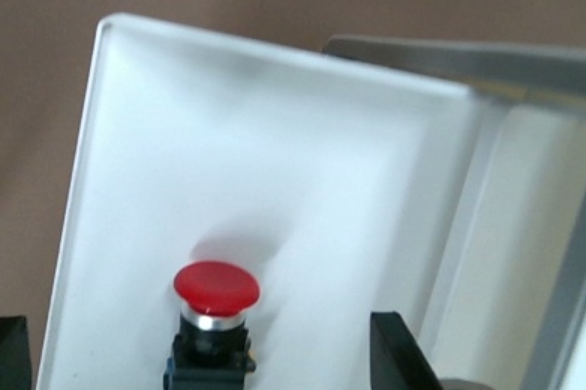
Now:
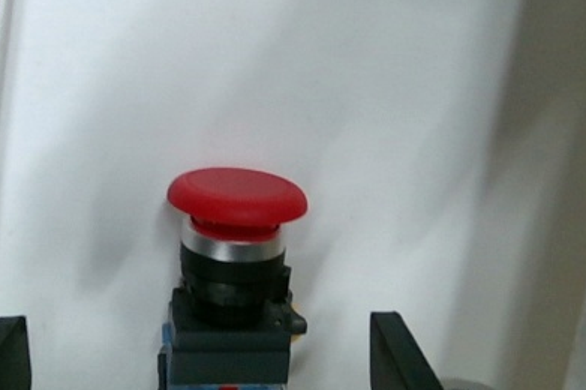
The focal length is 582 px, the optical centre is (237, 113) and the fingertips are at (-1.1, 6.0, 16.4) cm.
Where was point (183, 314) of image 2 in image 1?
[180, 355]
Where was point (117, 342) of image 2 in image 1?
[137, 367]
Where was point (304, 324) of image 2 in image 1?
[254, 366]
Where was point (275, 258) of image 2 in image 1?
[237, 326]
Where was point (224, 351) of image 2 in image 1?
[204, 380]
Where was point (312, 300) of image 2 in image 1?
[261, 350]
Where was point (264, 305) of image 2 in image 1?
[230, 352]
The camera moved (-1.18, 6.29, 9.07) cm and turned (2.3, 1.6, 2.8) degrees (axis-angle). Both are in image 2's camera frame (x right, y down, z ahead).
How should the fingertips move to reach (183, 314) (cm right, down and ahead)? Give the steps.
Same point in image 1: (180, 355)
Lens distortion: small
Corrected for the turn = (180, 355) rotated by (-2.3, -1.6, -2.8) degrees = (175, 387)
Disparity in y = 387 - 314 = 73 px
Pixels from centre = 387 - 113 = 274 px
Depth = (focal length * move down - pixels from centre * move ahead) / disparity = (582 * 6.29 - 274 * 9.07) / 73 = (3660.78 - 2485.18) / 73 = 1175.6 / 73 = 16.1 cm
Right of the camera = (x - centre x) * depth / focal length = (183 - 237) * 16.1 / 582 = -1.5 cm
Down from the camera = (y - centre y) * depth / focal length = (314 - 113) * 16.1 / 582 = 5.6 cm
Offset = (right, down, depth) - fingertips = (-1.5, 5.6, 16.1) - (-1.1, 6.0, 16.4) = (-0.4, -0.4, -0.3) cm
Between the fingers? yes
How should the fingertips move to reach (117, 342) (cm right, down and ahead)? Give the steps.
Same point in image 1: (137, 367)
Lens distortion: small
Corrected for the turn = (137, 367) rotated by (-2.3, -1.6, -2.8) degrees = (132, 402)
Disparity in y = 402 - 342 = 60 px
Pixels from centre = 402 - 113 = 289 px
Depth = (focal length * move down - pixels from centre * move ahead) / disparity = (582 * 6.29 - 289 * 9.07) / 60 = (3660.78 - 2621.23) / 60 = 1039.55 / 60 = 17.3 cm
Right of the camera = (x - centre x) * depth / focal length = (117 - 237) * 17.3 / 582 = -3.6 cm
Down from the camera = (y - centre y) * depth / focal length = (342 - 113) * 17.3 / 582 = 6.8 cm
Offset = (right, down, depth) - fingertips = (-3.6, 6.8, 17.3) - (-1.1, 6.0, 16.4) = (-2.5, 0.8, 0.9) cm
Between the fingers? maybe
